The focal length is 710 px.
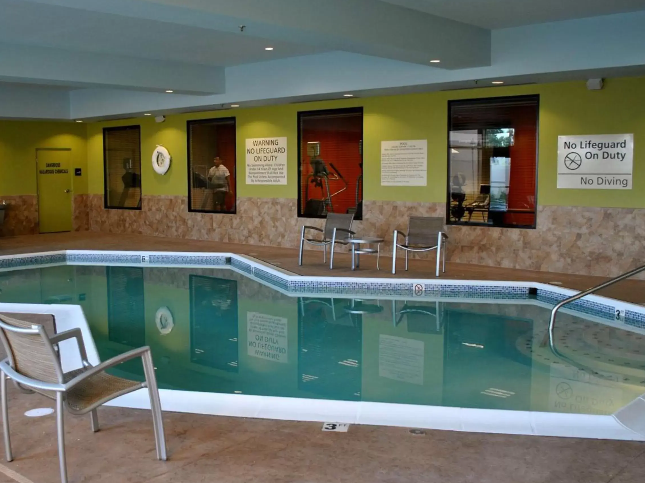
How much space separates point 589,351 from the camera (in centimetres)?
625

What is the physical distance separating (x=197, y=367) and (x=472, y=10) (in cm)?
490

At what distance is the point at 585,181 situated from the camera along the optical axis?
30.8 ft

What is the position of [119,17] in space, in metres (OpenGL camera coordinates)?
(-2.26, 2.49, -7.89)

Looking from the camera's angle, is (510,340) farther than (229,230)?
No

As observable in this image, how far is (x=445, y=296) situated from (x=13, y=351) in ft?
20.3

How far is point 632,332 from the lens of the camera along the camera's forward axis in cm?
688

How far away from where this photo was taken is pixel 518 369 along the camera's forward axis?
18.9ft

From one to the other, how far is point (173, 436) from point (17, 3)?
5514mm

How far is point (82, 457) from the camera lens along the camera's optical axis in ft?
10.8

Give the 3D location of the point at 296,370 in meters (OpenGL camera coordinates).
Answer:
(-0.21, -1.05, -5.77)

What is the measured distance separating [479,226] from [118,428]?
24.8ft

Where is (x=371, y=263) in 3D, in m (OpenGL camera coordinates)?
(0.73, -0.33, -10.73)

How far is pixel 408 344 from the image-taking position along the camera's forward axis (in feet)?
21.7

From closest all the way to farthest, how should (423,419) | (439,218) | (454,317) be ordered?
(423,419) → (454,317) → (439,218)

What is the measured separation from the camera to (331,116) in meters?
12.0

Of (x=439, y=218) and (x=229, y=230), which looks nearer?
(x=439, y=218)

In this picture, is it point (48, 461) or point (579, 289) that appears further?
point (579, 289)

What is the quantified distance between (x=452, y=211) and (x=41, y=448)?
8117 millimetres

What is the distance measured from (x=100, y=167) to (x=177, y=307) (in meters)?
9.13

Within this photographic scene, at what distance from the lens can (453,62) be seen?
28.7ft

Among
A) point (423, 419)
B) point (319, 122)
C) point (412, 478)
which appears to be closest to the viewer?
point (412, 478)

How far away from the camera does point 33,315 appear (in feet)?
20.7
